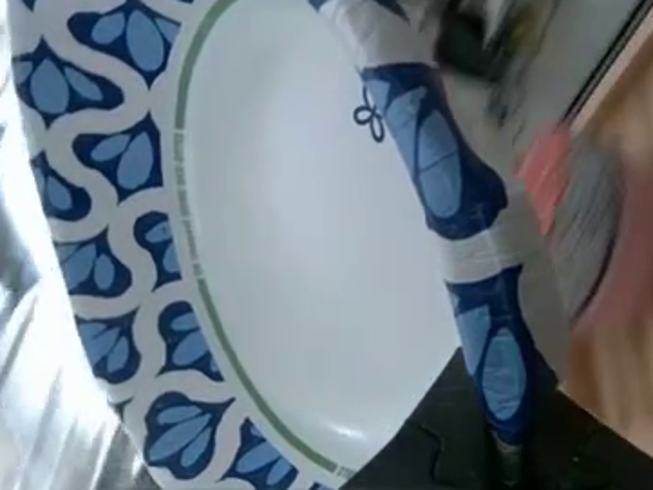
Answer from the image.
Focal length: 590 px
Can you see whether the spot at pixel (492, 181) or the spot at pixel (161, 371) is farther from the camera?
spot at pixel (161, 371)
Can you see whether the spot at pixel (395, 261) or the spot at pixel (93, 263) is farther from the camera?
spot at pixel (93, 263)
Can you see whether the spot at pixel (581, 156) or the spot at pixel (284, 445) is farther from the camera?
spot at pixel (581, 156)
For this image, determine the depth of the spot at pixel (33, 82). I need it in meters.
0.183
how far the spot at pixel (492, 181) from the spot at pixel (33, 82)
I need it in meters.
0.153
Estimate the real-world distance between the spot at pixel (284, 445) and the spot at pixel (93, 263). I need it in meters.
0.081
